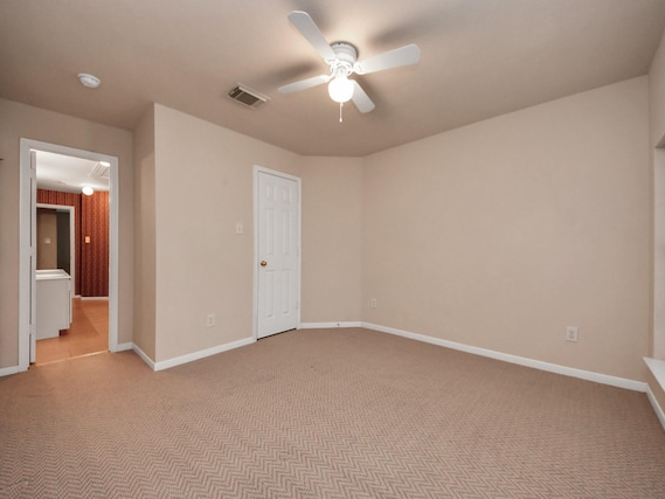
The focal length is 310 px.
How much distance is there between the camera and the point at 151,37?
2.02 m

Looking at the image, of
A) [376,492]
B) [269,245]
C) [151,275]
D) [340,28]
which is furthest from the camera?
[269,245]

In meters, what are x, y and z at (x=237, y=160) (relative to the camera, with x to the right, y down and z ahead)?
(-1.08, -1.01, 3.61)

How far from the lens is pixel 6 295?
2883 millimetres

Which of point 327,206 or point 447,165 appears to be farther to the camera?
point 327,206

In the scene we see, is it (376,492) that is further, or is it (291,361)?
(291,361)

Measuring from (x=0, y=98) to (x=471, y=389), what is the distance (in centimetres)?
473

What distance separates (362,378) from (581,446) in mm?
1510

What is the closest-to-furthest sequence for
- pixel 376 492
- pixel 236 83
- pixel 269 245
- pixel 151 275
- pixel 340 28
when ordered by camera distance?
1. pixel 376 492
2. pixel 340 28
3. pixel 236 83
4. pixel 151 275
5. pixel 269 245

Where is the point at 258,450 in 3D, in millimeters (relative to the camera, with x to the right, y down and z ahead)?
(-410, 1124, 1764)

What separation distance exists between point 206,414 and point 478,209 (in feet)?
10.1

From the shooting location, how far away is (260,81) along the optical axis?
2513 millimetres

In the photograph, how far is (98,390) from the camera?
2.51 meters

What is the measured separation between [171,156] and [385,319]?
3131 mm

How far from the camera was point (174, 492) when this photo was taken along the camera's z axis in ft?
4.81

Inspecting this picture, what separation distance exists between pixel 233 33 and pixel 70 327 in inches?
188

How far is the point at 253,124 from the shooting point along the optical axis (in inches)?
133

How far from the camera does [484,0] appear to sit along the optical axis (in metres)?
1.68

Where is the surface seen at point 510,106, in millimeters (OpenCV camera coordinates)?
(1670, -1338, 2913)

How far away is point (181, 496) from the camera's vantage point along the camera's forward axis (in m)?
1.45

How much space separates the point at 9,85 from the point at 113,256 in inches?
65.3

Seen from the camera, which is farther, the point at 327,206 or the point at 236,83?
the point at 327,206

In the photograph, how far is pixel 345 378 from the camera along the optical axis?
2736mm
